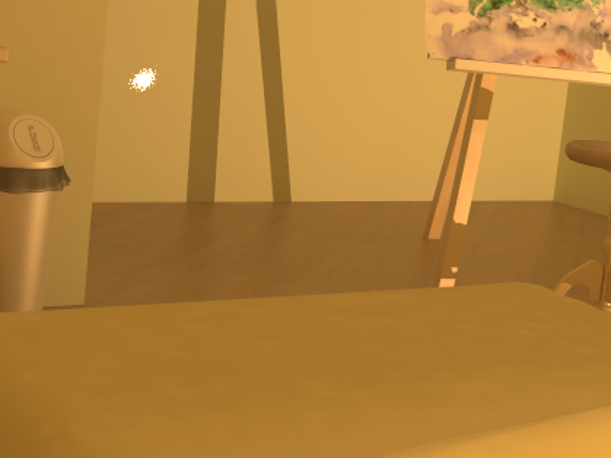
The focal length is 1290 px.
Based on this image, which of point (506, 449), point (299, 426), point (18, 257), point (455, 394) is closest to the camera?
point (506, 449)

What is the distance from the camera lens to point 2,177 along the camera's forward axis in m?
3.05

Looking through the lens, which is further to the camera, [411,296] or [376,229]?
[376,229]

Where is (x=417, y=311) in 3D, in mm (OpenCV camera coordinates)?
(176, 129, 2017)

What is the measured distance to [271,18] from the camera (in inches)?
207

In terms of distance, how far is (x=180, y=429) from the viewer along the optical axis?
1.41m

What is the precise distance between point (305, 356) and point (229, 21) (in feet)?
11.8

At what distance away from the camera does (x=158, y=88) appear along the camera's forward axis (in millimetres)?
5065

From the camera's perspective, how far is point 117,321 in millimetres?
1815

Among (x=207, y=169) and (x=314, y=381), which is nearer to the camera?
(x=314, y=381)

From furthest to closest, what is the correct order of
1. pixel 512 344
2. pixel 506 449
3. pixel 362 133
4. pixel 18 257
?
1. pixel 362 133
2. pixel 18 257
3. pixel 512 344
4. pixel 506 449

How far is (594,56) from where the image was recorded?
402cm

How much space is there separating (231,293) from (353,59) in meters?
1.97

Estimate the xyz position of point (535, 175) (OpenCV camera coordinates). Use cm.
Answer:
(112, -26, 620)

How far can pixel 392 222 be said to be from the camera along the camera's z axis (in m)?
5.24

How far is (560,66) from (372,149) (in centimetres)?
176

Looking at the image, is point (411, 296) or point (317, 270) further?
point (317, 270)

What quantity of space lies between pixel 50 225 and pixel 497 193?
3.31 m

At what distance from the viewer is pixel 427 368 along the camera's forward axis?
1.72 meters

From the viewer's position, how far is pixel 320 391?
62.3 inches

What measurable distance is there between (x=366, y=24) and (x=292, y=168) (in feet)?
2.28

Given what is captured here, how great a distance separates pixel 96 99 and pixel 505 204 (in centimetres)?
297

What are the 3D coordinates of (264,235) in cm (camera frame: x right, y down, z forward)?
(-14, 2, 471)
